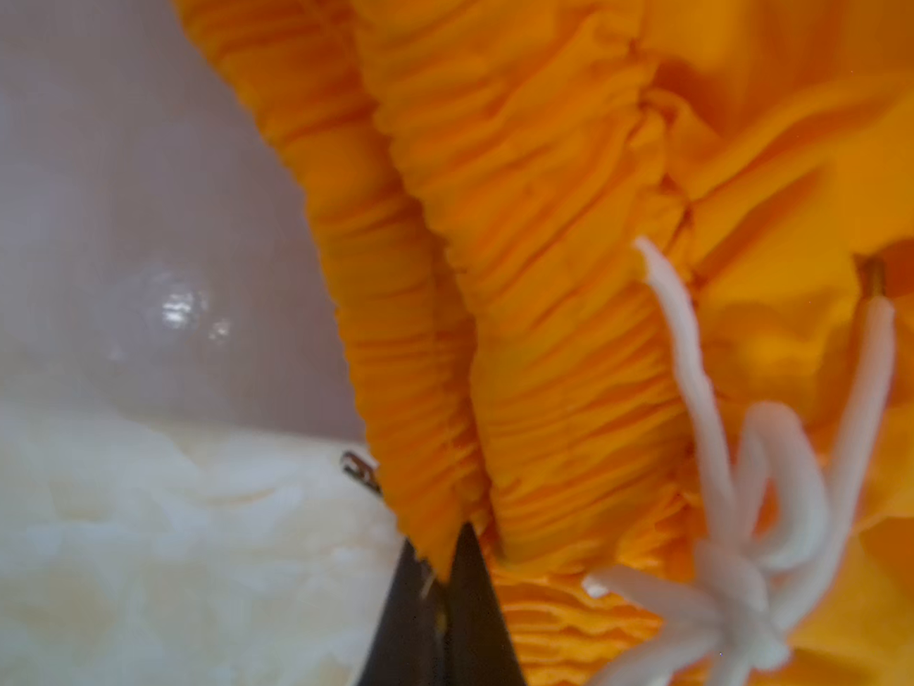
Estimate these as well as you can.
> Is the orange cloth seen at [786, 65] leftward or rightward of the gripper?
Right.
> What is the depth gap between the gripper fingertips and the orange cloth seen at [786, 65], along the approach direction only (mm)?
19 millimeters.
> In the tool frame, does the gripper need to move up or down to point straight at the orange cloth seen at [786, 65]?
Up.
